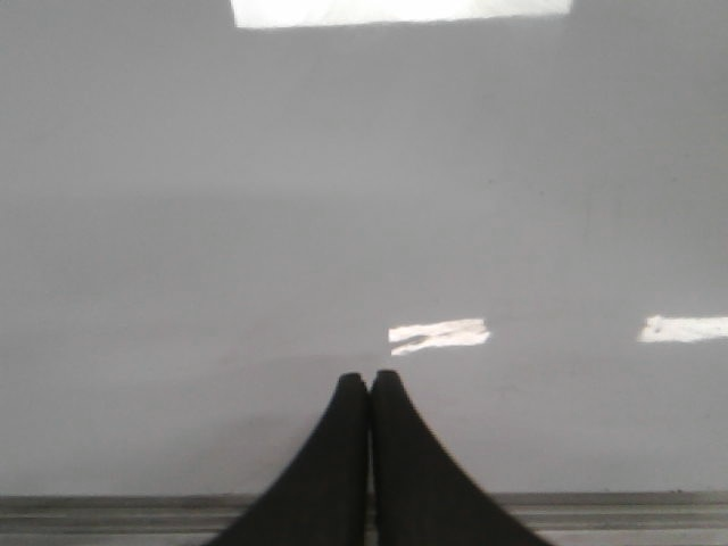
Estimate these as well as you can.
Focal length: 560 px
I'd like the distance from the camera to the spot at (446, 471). 0.079 m
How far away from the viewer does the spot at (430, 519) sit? 0.067 m
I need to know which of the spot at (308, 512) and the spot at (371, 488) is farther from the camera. the spot at (371, 488)
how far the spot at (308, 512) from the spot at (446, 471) 0.021 m
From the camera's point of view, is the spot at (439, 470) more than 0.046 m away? yes
